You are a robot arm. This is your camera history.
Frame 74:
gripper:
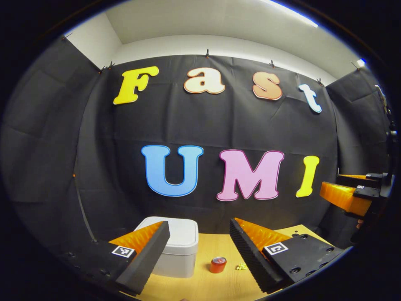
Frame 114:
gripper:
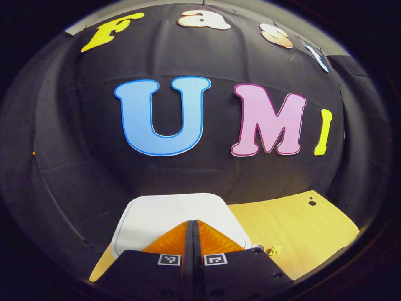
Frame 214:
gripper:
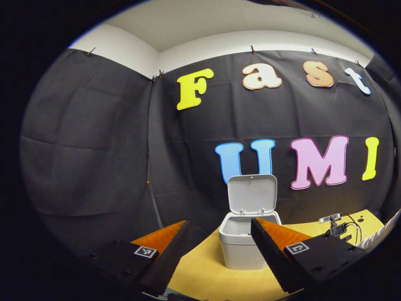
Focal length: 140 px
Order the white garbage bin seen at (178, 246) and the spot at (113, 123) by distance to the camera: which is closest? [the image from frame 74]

The white garbage bin seen at (178, 246) sits closer.

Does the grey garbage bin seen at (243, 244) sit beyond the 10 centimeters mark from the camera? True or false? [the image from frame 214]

true

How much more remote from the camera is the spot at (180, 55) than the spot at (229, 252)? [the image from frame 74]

It's 20.0 centimeters deeper.

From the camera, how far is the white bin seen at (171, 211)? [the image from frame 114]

It's roughly 23.0 centimeters from the lens.

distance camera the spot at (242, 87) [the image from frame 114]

Approximately 40.3 centimeters.

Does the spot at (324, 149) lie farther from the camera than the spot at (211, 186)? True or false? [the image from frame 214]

false

